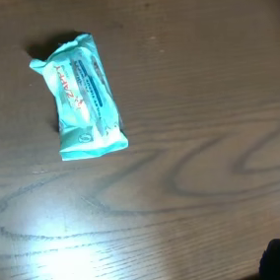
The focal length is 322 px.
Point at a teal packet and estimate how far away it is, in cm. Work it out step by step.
Position in the image: (79, 98)
Endpoints: (59, 46), (97, 156)
Span in the image = sqrt((97 - 59)^2 + (156 - 46)^2) = 116 px
Physical span ≈ 11.4 cm
Distance = focal length * physical span / span in the image = 322 * 11.4 / 116 = 31.6 cm
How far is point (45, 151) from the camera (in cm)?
34.4
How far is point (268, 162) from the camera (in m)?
0.421
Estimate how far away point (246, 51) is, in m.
0.394
